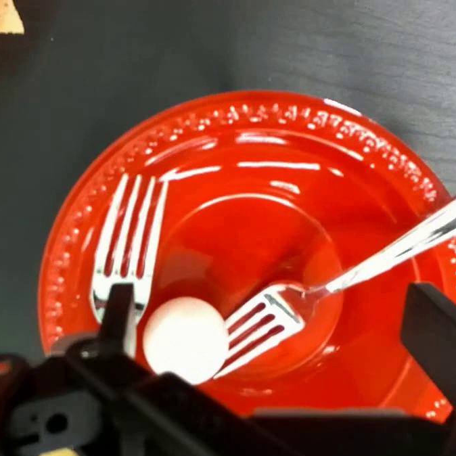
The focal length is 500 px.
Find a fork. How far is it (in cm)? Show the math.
Position in the image: (114, 266)
Edge pixels: (94, 258), (154, 268)
Span in the image = √((154 − 94)² + (268 − 258)²) = 61 px
Real span ≈ 2.5 cm
Distance from the camera = focal length × real span ÷ span in the image = 500 × 2.5 ÷ 61 = 20.5 cm
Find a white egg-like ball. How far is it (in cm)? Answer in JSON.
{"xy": [186, 340], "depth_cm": 22.8}
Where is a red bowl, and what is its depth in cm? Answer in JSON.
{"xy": [300, 185], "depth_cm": 21.7}
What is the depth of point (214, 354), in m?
0.229
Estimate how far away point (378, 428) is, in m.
0.093
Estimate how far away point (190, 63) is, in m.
0.232
